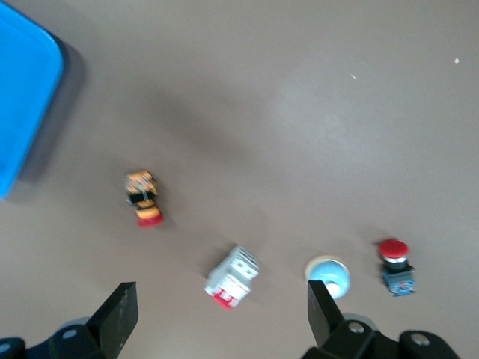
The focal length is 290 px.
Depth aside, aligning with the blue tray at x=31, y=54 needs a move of 27 cm left and 20 cm up.
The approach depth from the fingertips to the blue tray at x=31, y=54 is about 25 cm.
